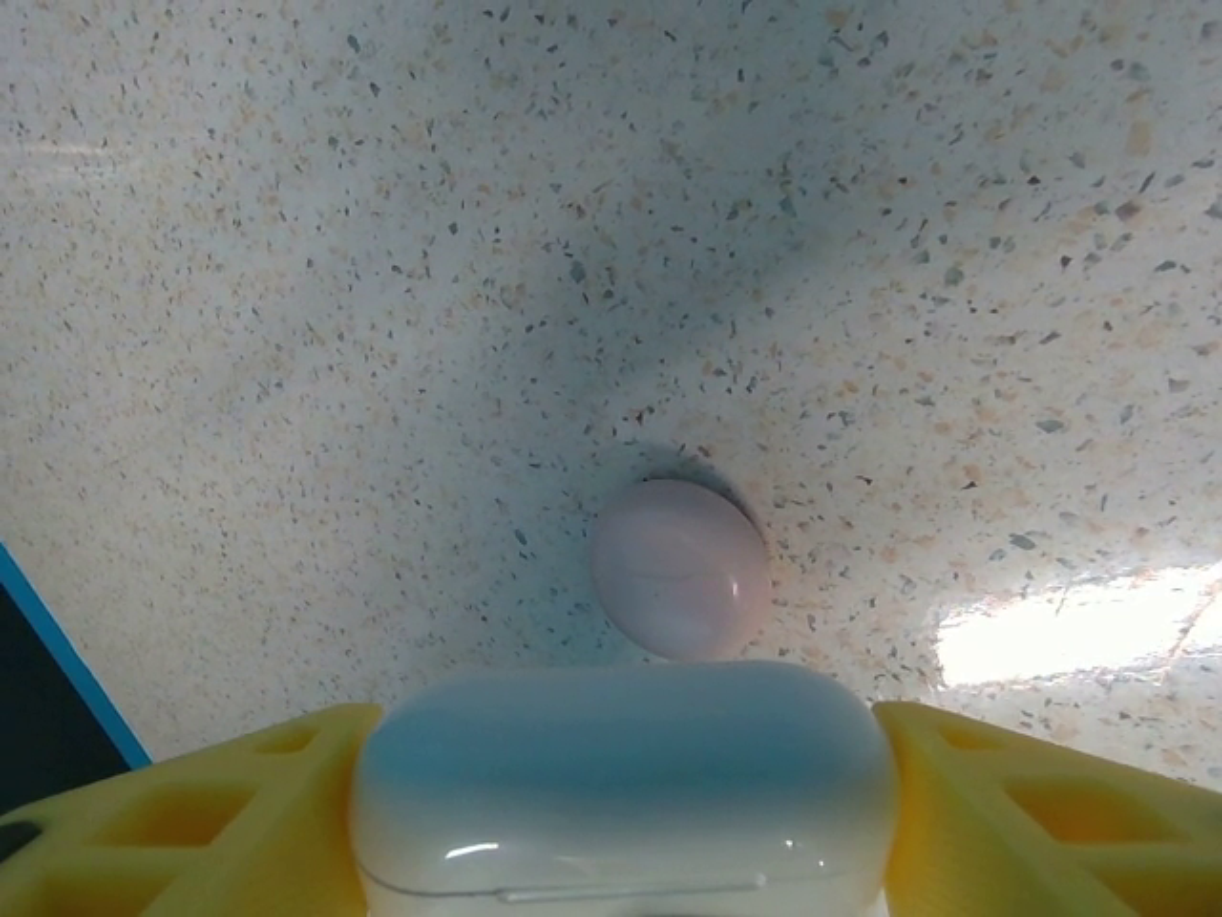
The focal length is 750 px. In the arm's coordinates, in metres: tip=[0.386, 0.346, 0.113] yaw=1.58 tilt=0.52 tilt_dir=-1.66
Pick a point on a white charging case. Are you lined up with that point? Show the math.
White charging case: at (652, 791)
Spot straight below the gripper: (624, 743)
Error right in the picture ≈ 0.011 m
Error up in the picture ≈ 0.012 m, ignoring height (the point only appears below the landing spot because of the viewpoint)
Picture right, in the arm's axes = (cos(yaw), sin(yaw)) = (cos(1.58), sin(1.58)) = (-0.009, 1.000)
Picture up, in the arm's axes = (-sin(yaw), cos(yaw)) = (-1.000, -0.009)
Move = error right * picture right + error up * picture up = 0.011 * (-0.009, 1.000) + 0.012 * (-1.000, -0.009) = (-0.012, 0.011) m
Target = tip + move = (0.386, 0.346) + (-0.012, 0.011) = (0.374, 0.357) m
Distance to move = sqrt((-0.012)^2 + 0.011^2) = 0.016 m
Lined up (within 0.02 m)? 0.016 < 0.02, so yes
